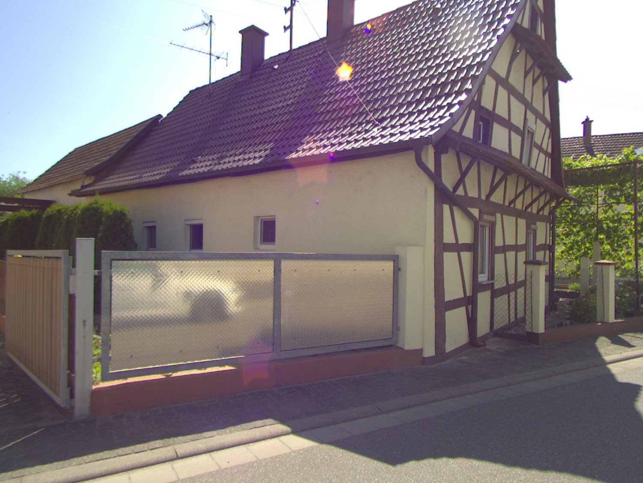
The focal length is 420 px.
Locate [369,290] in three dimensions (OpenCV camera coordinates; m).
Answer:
(0.62, 0.61, 5.57)

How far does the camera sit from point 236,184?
8126 mm

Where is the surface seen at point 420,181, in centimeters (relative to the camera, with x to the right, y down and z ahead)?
(136, -79, 587)

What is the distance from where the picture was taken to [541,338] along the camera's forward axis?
294 inches

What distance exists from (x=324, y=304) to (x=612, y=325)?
6.92 meters

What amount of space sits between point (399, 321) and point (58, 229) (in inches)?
279

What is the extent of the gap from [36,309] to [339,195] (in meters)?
4.27

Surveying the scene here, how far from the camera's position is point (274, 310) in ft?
15.6

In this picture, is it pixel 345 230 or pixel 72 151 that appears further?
pixel 72 151

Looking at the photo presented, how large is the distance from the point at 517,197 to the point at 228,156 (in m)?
6.04

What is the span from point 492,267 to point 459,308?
1.76 metres

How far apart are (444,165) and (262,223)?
11.3 ft

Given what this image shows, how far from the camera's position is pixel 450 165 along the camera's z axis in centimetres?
646

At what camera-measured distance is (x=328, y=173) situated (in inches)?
267

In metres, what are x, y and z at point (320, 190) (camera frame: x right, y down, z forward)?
(-0.03, -0.80, 6.87)

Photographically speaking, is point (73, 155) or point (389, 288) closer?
point (389, 288)

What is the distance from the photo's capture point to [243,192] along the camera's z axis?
7995 mm

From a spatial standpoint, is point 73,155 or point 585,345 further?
point 73,155

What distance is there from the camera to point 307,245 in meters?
7.01

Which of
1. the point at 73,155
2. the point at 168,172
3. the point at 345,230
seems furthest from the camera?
the point at 73,155

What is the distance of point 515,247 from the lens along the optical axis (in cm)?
916

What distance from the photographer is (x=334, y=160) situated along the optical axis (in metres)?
6.45

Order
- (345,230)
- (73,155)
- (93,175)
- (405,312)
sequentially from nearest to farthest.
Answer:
(405,312) < (345,230) < (93,175) < (73,155)
